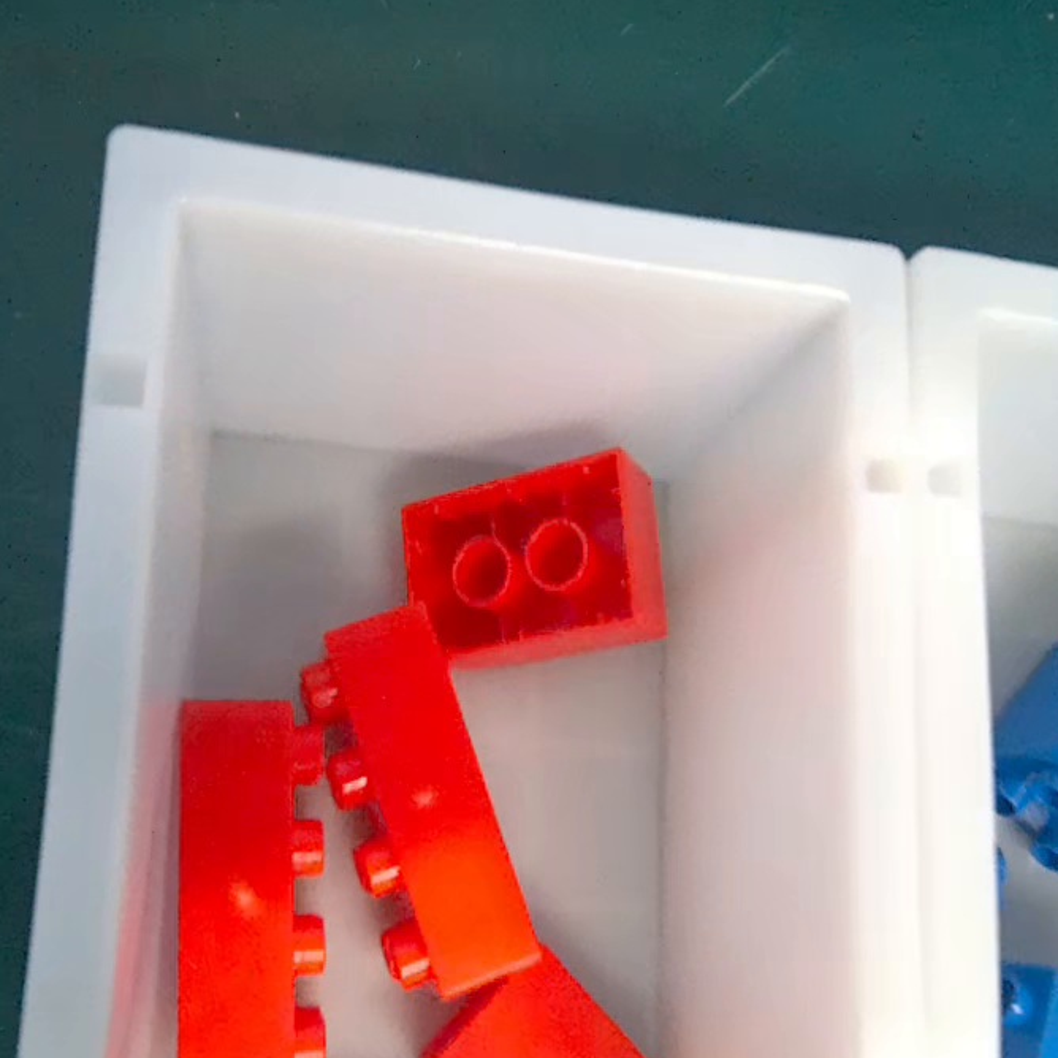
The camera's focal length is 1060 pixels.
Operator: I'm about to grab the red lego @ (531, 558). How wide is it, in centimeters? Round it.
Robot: roughly 3 centimeters
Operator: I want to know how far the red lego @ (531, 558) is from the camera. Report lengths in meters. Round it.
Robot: roughly 0.21 meters
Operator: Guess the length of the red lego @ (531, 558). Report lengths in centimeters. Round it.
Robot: roughly 5 centimeters
